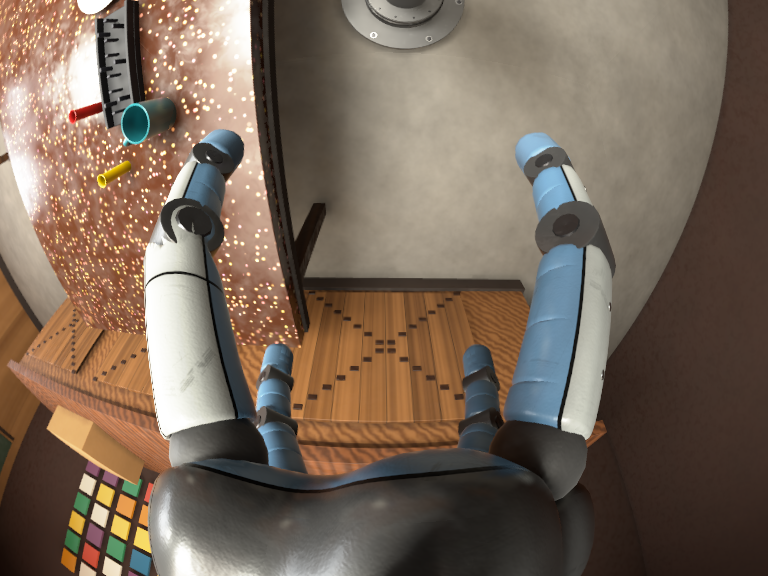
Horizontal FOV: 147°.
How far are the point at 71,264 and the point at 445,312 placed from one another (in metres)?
1.60

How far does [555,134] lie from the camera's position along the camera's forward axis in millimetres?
1135

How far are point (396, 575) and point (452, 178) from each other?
1.43m

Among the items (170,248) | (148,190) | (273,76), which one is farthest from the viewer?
(148,190)

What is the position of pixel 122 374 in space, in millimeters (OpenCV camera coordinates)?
(-1277, 422, 1028)

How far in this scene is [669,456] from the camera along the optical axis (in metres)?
1.28

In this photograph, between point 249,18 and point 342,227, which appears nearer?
point 249,18

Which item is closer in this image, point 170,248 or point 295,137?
point 170,248

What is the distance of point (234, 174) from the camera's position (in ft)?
1.66

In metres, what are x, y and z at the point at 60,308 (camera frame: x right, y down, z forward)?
(-2.479, 0.157, 1.325)

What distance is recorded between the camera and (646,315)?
1.83m

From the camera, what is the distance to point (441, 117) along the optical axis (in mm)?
1128

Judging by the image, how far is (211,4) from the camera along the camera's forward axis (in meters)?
0.29

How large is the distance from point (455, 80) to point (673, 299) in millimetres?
2189

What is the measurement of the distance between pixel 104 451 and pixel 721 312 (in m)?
3.88

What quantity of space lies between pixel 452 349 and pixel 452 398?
0.25m

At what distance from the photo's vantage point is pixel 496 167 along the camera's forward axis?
1.26 meters

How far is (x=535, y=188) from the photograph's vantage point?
0.08 metres

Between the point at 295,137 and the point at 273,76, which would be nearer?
the point at 273,76

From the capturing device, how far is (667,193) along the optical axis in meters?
1.25

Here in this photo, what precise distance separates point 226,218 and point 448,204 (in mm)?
1082

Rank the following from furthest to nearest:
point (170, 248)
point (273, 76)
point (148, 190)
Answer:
point (148, 190) → point (273, 76) → point (170, 248)

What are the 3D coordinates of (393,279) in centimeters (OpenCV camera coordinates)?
(5.3, -4.7, 165.9)
